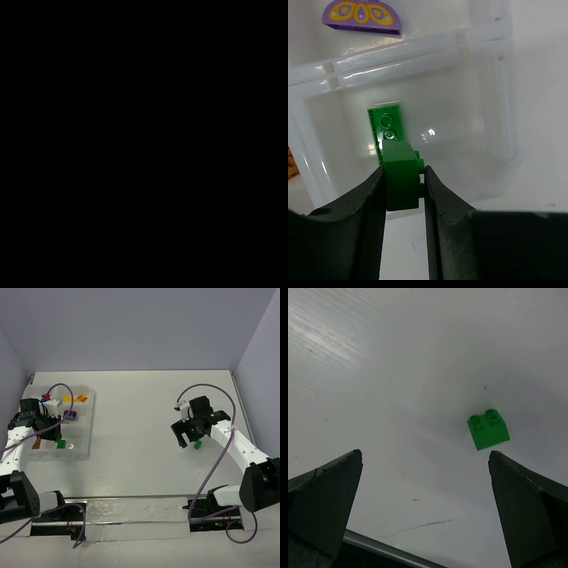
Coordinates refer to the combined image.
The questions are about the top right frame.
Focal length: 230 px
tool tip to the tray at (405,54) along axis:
5.8 centimetres
